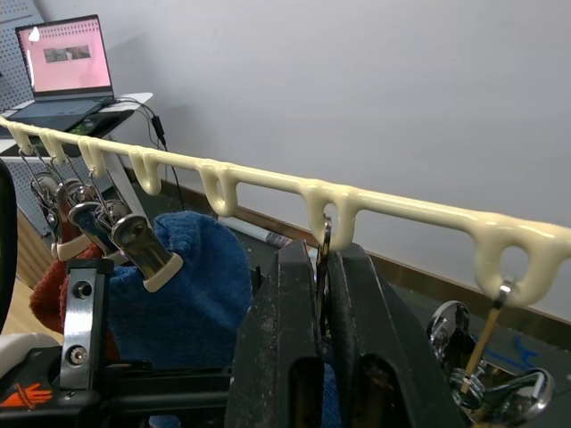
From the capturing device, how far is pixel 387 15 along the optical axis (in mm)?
678

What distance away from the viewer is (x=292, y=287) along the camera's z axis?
0.072m

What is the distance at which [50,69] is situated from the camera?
1048 mm

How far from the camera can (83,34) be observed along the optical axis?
3.161 ft

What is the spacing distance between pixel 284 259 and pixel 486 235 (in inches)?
1.70

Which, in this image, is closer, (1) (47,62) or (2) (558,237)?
(2) (558,237)

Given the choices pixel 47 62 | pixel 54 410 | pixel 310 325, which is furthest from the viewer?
pixel 47 62

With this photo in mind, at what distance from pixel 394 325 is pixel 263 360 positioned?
0.025 meters

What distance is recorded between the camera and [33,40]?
101.6cm

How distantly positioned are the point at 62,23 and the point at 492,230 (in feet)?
4.044

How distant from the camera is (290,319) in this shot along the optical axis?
64 millimetres

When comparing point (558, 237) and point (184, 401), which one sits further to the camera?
point (184, 401)

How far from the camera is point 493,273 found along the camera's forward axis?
0.075m

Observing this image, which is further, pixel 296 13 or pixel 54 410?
pixel 296 13

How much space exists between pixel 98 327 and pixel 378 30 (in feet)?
2.466

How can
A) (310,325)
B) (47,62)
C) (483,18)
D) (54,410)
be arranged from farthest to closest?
1. (47,62)
2. (483,18)
3. (54,410)
4. (310,325)

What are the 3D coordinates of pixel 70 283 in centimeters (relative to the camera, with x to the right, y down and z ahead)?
(-7.7, 2.6, 12.2)

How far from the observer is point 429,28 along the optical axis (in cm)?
64.9

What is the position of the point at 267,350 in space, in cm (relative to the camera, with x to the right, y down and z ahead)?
(-0.3, 2.5, 6.0)

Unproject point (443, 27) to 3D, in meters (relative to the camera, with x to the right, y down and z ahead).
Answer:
(0.287, -0.333, 0.633)

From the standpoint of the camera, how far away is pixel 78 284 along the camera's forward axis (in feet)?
0.403

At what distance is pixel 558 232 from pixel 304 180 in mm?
55

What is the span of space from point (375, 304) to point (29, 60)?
1352mm
